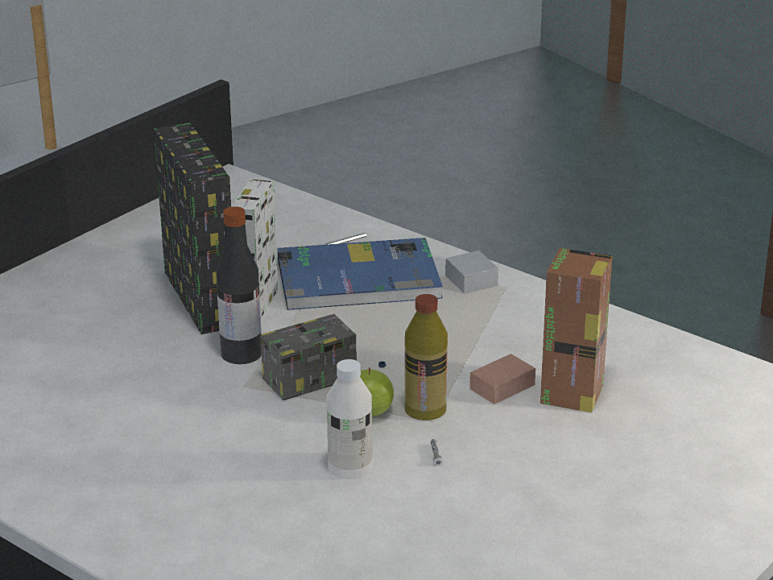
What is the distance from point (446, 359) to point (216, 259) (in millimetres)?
396

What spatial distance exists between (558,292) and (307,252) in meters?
0.562

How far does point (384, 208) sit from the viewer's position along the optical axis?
4.852 metres

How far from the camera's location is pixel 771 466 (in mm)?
2222

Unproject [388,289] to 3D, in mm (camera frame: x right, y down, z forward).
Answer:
(3, -1, 2588)

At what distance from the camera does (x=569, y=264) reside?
7.434 ft

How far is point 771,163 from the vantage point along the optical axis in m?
5.105

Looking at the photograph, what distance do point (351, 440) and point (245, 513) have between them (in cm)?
16.3

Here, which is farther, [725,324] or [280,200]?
[725,324]

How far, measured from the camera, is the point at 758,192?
4.930 m

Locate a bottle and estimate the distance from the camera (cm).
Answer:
[238, 293], 238.7 cm

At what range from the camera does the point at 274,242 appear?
2.585m

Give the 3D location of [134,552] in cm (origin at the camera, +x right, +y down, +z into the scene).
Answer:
(-30.6, 31.9, 207.0)

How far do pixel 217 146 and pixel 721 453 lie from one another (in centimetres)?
115.0

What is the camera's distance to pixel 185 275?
8.332 ft

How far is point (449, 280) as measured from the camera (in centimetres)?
265.4

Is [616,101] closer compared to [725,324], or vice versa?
[725,324]

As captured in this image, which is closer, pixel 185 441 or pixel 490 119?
pixel 185 441
